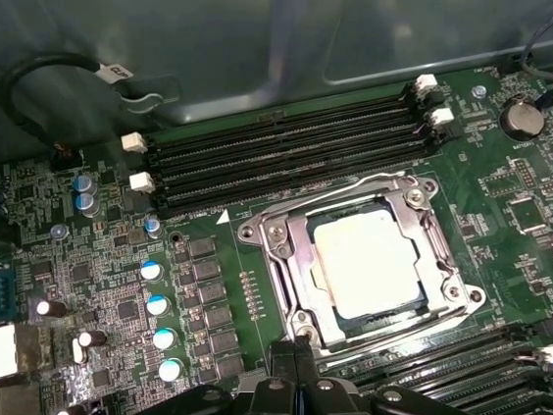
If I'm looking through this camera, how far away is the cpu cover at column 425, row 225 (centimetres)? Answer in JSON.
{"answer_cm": 18.5}

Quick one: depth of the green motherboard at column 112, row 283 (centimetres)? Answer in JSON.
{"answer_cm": 16.8}

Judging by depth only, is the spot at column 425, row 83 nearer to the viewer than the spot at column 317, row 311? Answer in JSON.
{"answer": false}

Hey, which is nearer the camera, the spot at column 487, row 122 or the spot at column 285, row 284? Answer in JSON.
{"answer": "spot at column 285, row 284"}

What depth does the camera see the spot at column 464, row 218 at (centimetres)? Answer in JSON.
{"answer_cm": 19.4}

